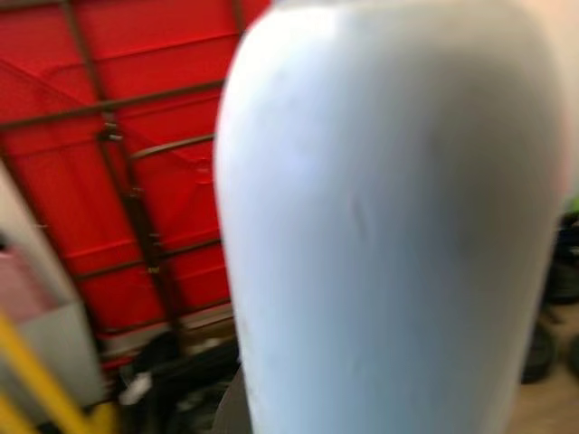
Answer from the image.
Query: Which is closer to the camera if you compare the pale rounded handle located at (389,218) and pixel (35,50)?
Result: the pale rounded handle located at (389,218)
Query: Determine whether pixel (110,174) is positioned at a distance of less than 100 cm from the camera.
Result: yes
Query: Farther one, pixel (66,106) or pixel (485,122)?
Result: pixel (66,106)
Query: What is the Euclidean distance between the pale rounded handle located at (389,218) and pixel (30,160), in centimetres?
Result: 98.6 cm
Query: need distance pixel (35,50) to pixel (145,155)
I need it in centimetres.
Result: 29.6 cm
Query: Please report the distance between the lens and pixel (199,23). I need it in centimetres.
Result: 80.8 cm
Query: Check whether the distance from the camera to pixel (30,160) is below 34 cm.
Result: no
